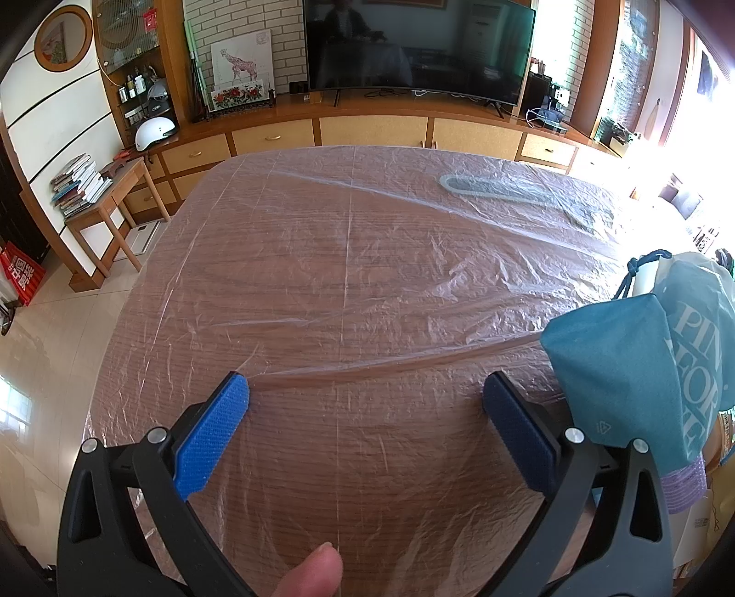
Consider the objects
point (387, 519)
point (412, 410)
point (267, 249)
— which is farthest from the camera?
point (267, 249)

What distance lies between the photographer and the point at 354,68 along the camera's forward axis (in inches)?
44.15

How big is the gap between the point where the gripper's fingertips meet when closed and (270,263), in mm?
78

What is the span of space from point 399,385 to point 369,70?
1.636m

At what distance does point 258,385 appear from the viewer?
10.6 centimetres

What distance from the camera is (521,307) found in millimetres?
132

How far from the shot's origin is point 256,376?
4.29 inches

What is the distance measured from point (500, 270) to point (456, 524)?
131 millimetres

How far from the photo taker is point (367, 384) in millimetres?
109

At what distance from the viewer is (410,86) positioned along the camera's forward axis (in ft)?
4.020

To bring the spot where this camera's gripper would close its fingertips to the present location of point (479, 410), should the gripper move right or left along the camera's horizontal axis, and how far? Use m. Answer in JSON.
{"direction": "right", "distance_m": 0.047}

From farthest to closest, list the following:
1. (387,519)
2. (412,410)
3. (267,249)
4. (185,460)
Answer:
(267,249)
(412,410)
(387,519)
(185,460)

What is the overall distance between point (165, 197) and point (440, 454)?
1.941m

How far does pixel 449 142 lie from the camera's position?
130.1cm

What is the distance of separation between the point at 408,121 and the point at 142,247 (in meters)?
1.642

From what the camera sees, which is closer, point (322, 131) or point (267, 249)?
point (267, 249)

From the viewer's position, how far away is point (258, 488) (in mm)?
82

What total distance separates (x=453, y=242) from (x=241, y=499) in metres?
0.169

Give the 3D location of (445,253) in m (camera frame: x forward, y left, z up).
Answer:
(0.155, -0.046, 0.027)

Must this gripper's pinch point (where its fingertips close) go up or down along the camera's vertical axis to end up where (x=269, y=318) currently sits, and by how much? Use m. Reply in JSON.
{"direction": "up", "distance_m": 0.027}

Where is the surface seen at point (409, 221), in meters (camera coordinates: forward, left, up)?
(0.173, -0.028, 0.051)

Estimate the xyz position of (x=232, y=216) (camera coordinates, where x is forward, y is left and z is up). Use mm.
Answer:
(178, 94, 61)

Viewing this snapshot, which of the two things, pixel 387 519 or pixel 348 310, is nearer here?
pixel 387 519

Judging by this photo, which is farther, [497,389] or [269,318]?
[269,318]

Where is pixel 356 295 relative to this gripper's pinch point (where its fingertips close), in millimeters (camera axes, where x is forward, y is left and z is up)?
(6, 4, 38)

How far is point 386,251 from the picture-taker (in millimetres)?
155

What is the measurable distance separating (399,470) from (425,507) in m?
0.018
